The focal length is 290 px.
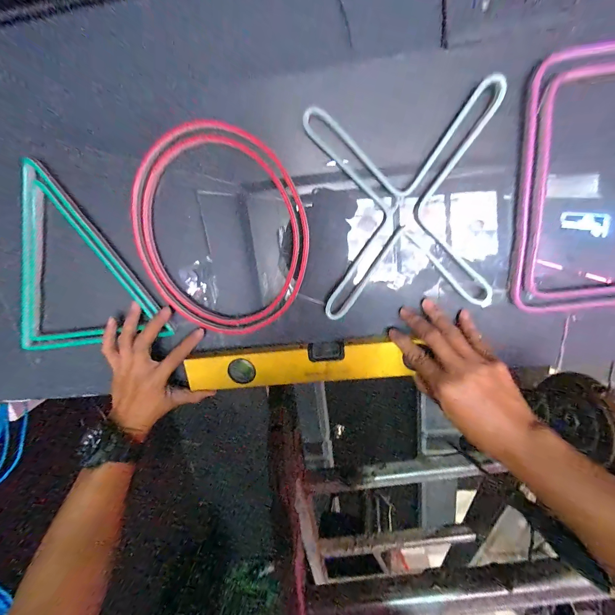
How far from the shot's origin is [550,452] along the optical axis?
0.285 meters

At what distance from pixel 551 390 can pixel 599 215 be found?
0.265m

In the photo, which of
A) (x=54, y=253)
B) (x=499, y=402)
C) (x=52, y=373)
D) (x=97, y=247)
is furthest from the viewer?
(x=52, y=373)

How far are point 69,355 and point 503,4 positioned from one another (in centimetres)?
78.3

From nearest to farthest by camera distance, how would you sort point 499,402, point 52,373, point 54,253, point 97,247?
point 499,402
point 97,247
point 54,253
point 52,373

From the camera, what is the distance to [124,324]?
0.377 meters

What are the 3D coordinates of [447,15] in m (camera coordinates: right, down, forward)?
(0.135, -0.282, 0.285)

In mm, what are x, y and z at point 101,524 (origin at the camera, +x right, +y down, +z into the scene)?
(-241, 254, 345)

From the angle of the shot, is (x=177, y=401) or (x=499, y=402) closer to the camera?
(x=499, y=402)

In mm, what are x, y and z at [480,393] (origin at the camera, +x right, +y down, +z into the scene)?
(178, 88, 302)

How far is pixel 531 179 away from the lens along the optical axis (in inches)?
12.65

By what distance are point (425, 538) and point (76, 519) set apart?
0.598m

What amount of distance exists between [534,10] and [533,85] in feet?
0.215

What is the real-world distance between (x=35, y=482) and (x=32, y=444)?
0.273 feet

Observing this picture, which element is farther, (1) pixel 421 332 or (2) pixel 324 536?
(2) pixel 324 536

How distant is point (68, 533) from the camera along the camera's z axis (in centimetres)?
33.0

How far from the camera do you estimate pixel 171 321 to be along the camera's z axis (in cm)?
39.2

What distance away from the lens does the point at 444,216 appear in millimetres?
343

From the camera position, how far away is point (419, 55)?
304 mm

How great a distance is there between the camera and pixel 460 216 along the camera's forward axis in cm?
34.4

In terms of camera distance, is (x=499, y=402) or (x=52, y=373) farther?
(x=52, y=373)

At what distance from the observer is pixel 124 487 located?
0.367 meters

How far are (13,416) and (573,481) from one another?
0.903 m
